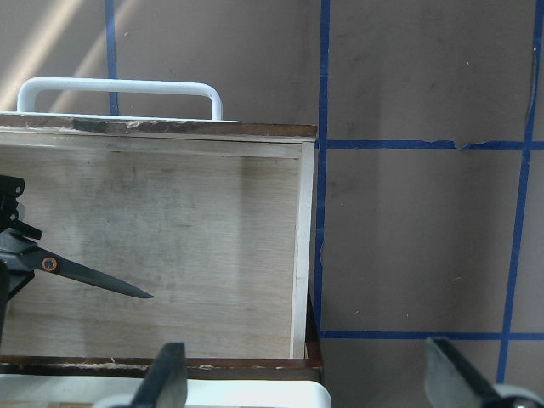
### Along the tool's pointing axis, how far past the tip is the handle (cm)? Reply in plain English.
Something like 16.9 centimeters.

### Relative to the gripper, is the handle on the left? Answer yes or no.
yes

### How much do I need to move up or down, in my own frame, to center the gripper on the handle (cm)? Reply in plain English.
Just 13.8 centimeters up.

